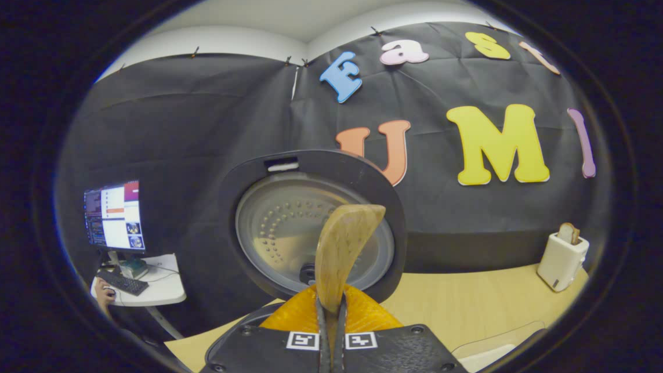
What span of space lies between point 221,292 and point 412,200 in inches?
38.08

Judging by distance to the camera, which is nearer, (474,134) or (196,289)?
(474,134)

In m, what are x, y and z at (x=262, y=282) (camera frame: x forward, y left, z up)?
(0.195, 0.090, -0.138)

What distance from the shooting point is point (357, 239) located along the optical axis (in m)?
0.10

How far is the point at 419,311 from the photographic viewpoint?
34.5 centimetres

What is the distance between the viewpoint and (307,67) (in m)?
1.00

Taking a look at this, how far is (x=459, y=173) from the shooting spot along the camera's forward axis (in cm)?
51.1

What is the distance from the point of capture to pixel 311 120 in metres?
0.90

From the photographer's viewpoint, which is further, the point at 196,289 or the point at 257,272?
the point at 196,289

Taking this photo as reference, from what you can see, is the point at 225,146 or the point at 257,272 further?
the point at 225,146

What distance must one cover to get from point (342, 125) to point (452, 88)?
531 mm

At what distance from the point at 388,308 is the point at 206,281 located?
81.3cm

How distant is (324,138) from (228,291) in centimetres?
97.3

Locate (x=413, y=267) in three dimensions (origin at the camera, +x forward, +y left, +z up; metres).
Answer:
(0.588, -0.313, -0.344)

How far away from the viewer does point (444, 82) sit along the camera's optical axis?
1.692 ft

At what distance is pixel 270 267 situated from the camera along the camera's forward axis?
0.659 ft

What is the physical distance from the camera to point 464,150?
49.9cm
